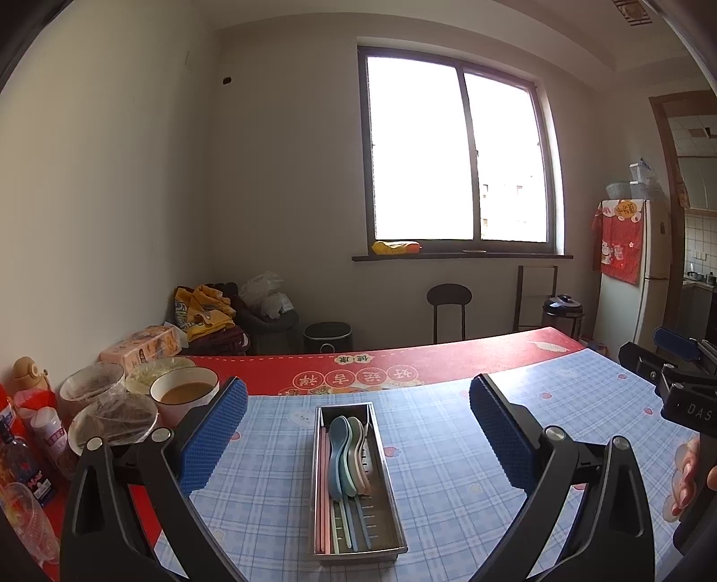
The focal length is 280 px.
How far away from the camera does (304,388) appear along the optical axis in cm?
57.0

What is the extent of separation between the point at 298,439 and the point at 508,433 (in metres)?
0.413

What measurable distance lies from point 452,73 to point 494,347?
70.43 inches

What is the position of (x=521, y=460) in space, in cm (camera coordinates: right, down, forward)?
(4.9, 4.8, 6.1)

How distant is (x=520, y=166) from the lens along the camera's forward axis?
1.527m

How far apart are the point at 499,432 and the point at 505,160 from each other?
198.4cm

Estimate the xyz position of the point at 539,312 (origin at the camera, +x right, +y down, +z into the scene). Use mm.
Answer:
(1245, 98, 1578)

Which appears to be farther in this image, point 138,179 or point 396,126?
point 396,126

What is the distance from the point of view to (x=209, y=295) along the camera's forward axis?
39.73 inches

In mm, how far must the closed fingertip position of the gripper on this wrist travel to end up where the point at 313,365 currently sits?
575

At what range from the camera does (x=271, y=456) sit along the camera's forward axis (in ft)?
1.194

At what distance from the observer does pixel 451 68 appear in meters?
1.312

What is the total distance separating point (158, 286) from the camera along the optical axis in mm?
838

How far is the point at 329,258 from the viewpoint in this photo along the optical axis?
140.0 cm

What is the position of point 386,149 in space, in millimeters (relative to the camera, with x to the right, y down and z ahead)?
(177, -861, 1430)

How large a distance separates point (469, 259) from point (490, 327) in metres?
0.449

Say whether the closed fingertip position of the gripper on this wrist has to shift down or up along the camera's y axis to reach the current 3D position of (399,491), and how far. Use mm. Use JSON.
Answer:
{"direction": "down", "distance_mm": 220}

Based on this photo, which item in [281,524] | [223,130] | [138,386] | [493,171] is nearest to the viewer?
[281,524]

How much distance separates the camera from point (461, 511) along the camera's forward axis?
0.246 m

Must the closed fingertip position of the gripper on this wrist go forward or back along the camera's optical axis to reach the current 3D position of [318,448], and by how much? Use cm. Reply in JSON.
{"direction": "forward", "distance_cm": 21.9}

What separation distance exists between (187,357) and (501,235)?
1.814 metres

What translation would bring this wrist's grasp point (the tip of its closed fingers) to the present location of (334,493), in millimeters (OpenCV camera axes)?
(-27, 212, 154)

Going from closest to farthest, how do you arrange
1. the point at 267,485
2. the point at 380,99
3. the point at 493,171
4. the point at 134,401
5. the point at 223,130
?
the point at 267,485 < the point at 134,401 < the point at 223,130 < the point at 380,99 < the point at 493,171

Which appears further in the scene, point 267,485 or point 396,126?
point 396,126

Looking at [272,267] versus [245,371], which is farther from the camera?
[272,267]

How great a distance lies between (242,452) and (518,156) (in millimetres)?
2148

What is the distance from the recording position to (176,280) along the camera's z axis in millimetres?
971
